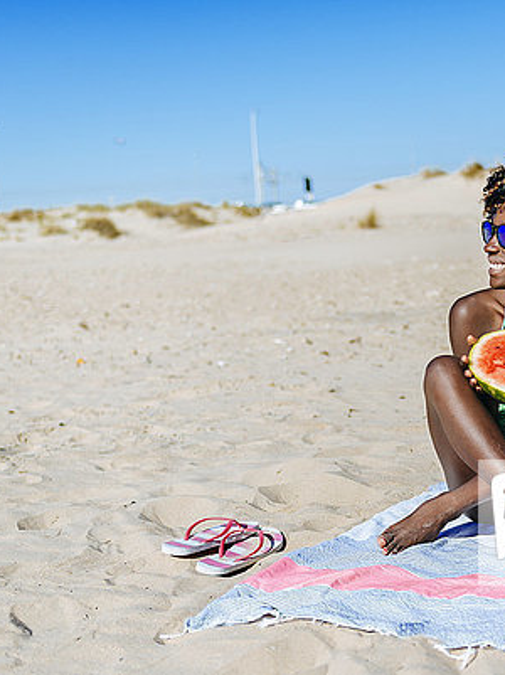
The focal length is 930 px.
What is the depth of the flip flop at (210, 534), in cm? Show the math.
Edge pixels: (167, 555), (251, 521)
True size ≈ 35.1 cm
Size in pixels = sqrt((251 - 167)^2 + (555 - 521)^2) = 91 px
Depth = focal length * true size / size in pixels = 930 * 35.1 / 91 = 358.7 cm
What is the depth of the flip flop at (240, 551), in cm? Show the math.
Edge pixels: (199, 573), (282, 532)
True size ≈ 35.2 cm
Size in pixels = sqrt((282 - 199)^2 + (573 - 532)^2) = 93 px
Depth = focal length * true size / size in pixels = 930 * 35.2 / 93 = 352.0 cm
